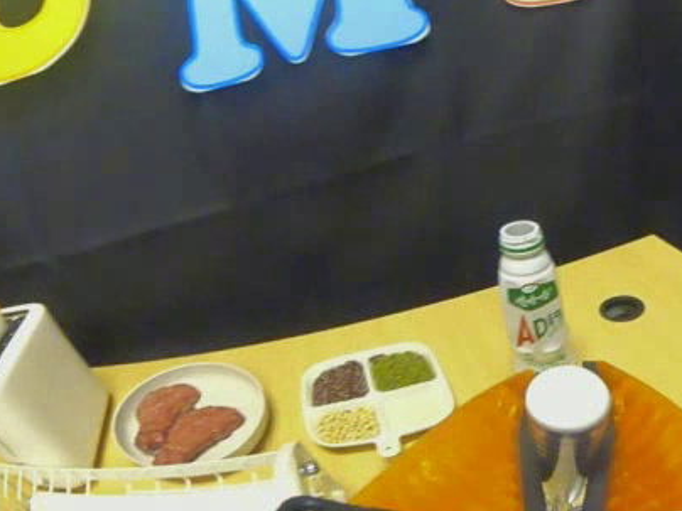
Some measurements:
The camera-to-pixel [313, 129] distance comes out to 76cm.
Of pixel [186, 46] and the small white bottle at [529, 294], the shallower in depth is the small white bottle at [529, 294].
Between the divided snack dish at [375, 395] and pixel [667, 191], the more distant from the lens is pixel [667, 191].
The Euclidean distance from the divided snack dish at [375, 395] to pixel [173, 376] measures 26cm.
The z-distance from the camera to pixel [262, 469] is 49cm.
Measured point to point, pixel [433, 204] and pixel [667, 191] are 45cm apart.
